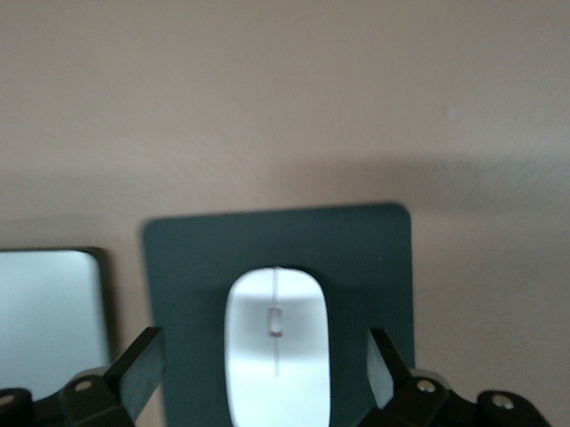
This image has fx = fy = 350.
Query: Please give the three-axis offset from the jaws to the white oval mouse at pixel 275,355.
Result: 0 centimeters right / 2 centimeters down / 3 centimeters forward
